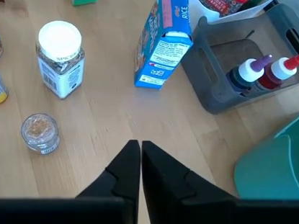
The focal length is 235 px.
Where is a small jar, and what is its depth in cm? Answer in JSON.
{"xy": [40, 132], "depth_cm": 25.7}
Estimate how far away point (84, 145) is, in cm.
31.8
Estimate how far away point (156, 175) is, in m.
0.079
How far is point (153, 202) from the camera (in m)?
0.085
